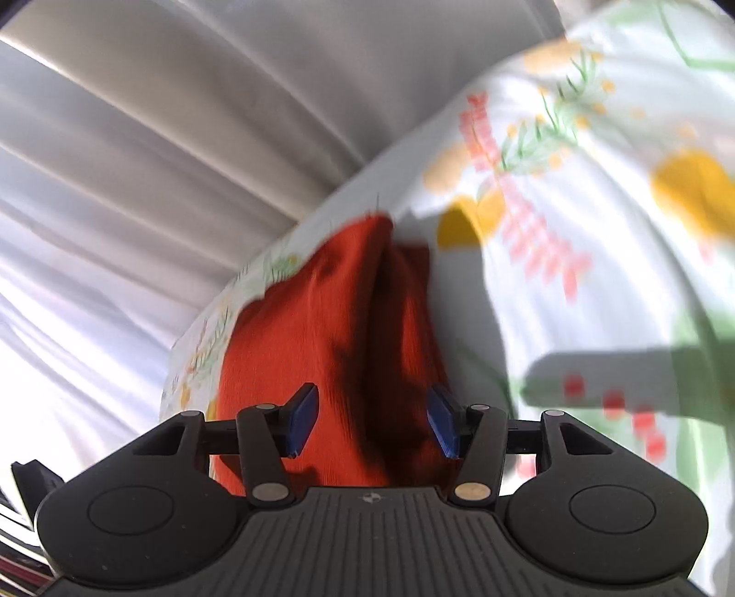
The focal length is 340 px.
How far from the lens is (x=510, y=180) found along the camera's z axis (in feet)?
0.787

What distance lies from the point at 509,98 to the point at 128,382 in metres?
1.030

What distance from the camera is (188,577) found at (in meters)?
0.032

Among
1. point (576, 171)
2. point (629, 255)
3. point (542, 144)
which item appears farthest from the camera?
point (542, 144)

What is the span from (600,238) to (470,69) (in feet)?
1.090

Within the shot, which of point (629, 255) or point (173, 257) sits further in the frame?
point (173, 257)

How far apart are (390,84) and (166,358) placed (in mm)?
879

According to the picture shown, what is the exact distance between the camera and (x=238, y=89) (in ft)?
1.188

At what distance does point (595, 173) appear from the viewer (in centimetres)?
18.2

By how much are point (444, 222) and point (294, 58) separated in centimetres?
29.2

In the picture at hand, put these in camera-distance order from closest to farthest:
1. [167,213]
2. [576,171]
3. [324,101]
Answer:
[576,171], [324,101], [167,213]

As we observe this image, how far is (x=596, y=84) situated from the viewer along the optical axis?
198mm

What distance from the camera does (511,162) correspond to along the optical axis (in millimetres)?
245

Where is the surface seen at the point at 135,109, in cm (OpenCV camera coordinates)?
(-30.0, -25.6, 30.3)

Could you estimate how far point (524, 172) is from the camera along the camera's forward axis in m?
0.232

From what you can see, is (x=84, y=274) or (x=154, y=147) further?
(x=84, y=274)

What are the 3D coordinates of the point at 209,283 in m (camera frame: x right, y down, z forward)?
(-0.350, -0.057, 0.686)

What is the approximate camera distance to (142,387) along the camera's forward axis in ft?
2.583

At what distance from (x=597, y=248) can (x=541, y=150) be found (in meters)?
0.106

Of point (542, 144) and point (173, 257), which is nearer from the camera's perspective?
point (542, 144)

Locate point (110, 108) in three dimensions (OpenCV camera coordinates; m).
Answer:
(-0.378, -0.292, 0.322)

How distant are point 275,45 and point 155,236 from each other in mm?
431

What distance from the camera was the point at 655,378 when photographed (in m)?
0.121
